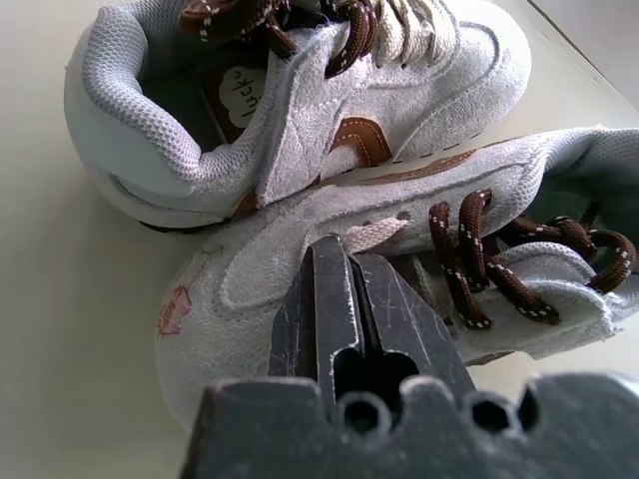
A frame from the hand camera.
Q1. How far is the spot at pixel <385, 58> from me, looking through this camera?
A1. 12.1 cm.

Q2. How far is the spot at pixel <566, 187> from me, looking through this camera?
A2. 12.9 cm.

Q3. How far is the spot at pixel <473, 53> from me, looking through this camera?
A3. 13.2 cm.

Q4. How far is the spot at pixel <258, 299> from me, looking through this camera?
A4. 10.4 cm.

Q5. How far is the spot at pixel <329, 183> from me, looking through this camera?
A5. 14.0 cm.

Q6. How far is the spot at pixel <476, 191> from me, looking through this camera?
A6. 10.7 cm.

